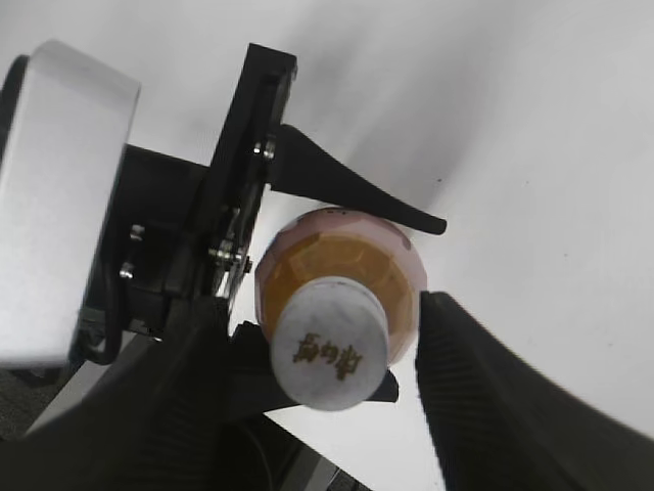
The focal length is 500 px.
What is the Euclidean distance from the gripper fingertips to the cap at (329, 345)? Tell me briefly. Answer: Straight-line range from the fingertips to the cap at (329, 345): 0.4 cm.
